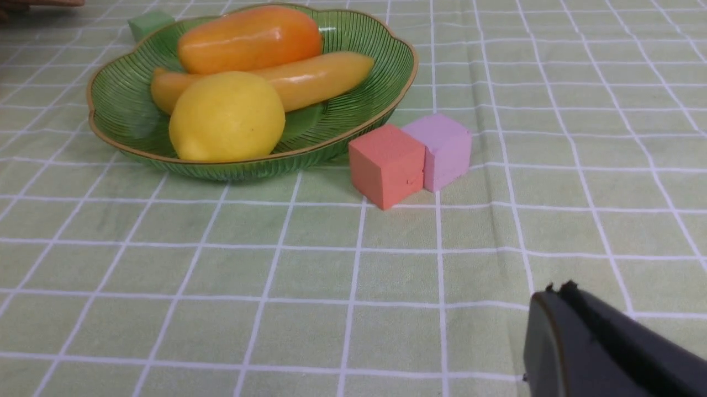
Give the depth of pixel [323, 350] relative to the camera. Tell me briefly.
Close to 0.248 m.
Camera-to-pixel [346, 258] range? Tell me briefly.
0.291 m, roughly.
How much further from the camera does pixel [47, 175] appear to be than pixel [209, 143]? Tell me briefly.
About 0.067 m.
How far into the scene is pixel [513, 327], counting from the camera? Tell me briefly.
Roughly 0.251 m from the viewpoint.
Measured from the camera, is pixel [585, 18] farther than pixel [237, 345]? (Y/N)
Y
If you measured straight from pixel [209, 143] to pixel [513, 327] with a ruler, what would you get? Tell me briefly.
My estimate is 0.200 m.
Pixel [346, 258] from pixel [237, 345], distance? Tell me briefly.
0.077 m or so.
